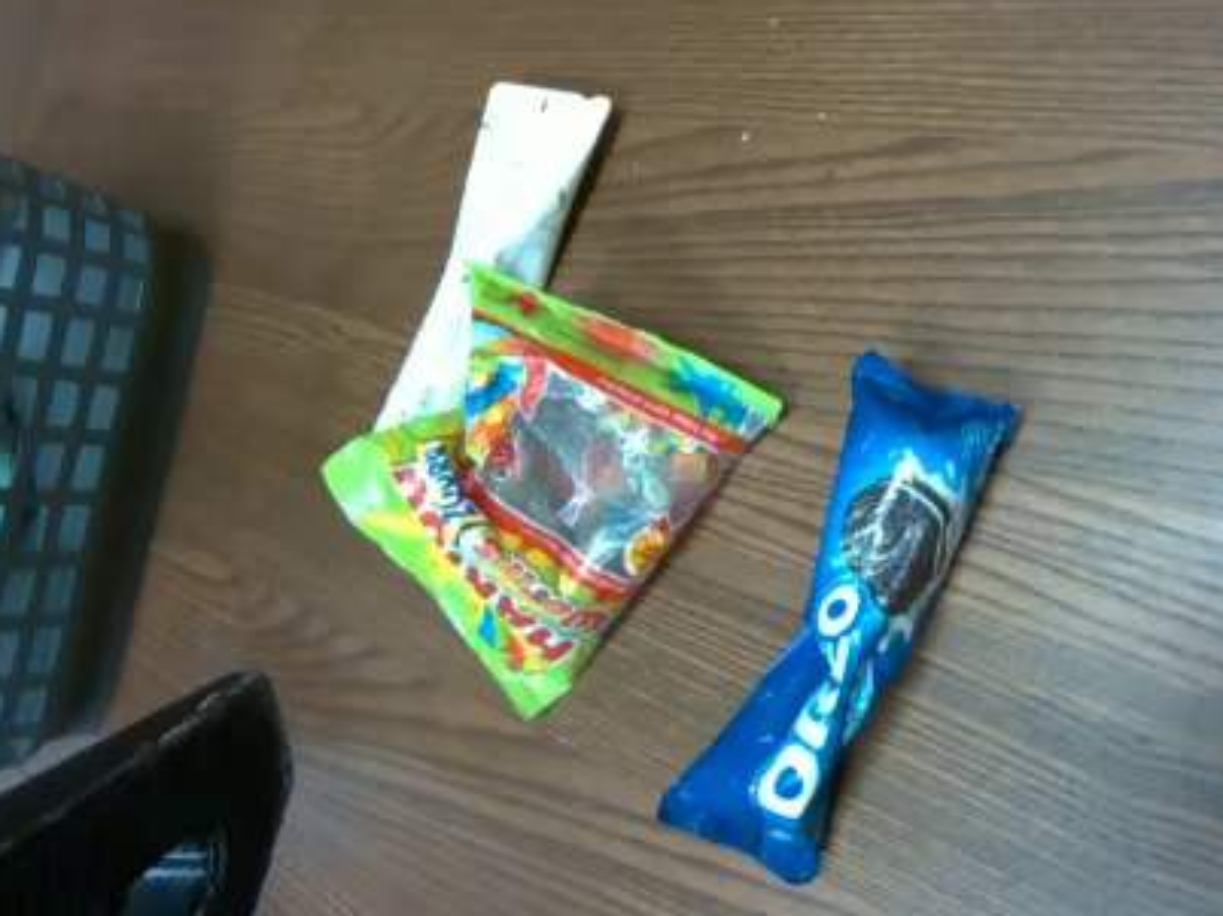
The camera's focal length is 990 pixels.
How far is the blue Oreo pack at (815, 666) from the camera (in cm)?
34.7
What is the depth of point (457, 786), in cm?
46.3
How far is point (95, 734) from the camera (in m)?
0.629
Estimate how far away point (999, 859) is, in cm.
33.3
